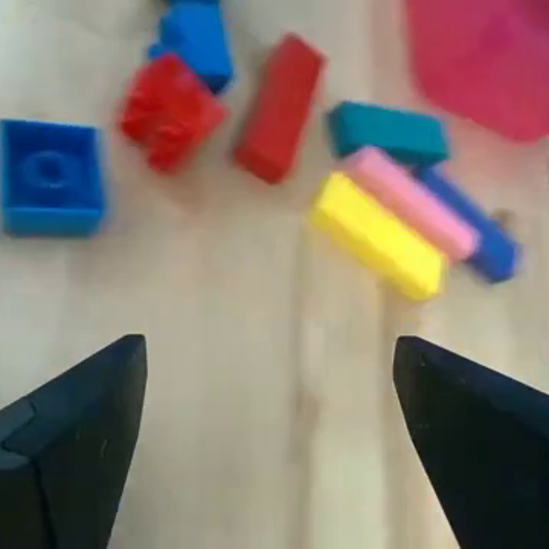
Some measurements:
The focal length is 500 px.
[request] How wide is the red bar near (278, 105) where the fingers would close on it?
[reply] Around 0.027 m across.
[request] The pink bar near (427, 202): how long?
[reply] It measures roughly 0.078 m.
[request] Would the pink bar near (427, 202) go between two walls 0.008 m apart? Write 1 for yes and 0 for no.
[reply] 0
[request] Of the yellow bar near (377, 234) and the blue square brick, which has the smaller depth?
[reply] Pretty sure it's the blue square brick.
